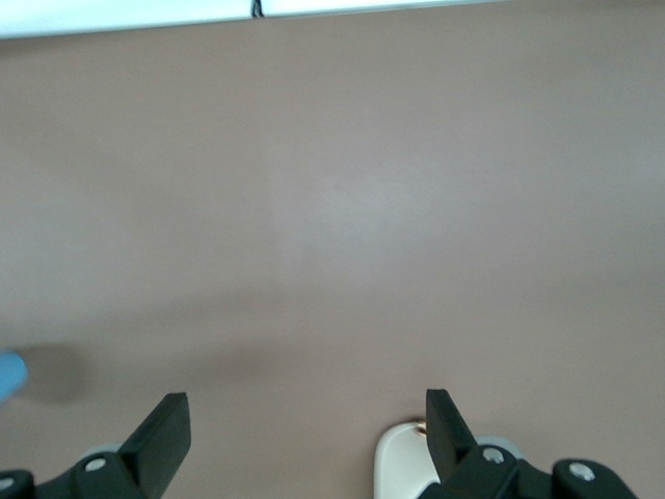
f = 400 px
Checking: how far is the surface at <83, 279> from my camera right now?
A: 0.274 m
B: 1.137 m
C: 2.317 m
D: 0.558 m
D
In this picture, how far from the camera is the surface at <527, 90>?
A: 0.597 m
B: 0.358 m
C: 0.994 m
A
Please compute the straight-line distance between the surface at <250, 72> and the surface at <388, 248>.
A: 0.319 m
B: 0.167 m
A
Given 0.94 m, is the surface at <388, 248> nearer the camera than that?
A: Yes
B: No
A
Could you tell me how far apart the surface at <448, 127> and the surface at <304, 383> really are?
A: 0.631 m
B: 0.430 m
B
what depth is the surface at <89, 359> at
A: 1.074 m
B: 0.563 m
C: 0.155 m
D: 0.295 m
B
